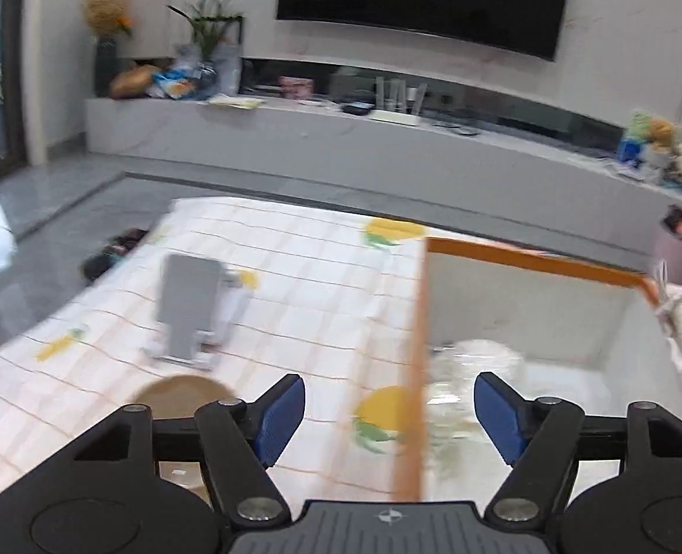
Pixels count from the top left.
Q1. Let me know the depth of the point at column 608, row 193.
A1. I'd say 1.479m.

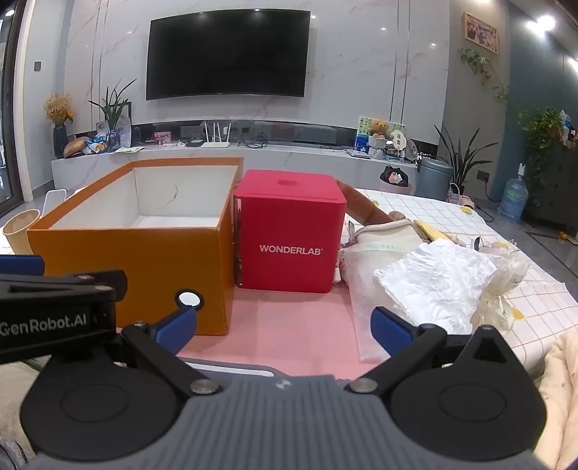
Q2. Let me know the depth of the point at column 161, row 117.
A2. I'd say 1.767m.

